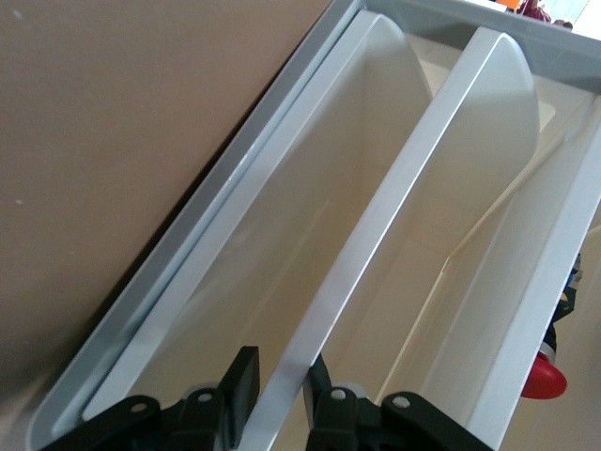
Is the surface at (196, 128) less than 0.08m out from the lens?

No

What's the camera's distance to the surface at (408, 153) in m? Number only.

0.155

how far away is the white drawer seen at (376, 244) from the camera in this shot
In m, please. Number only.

0.146

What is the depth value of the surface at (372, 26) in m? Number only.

0.197

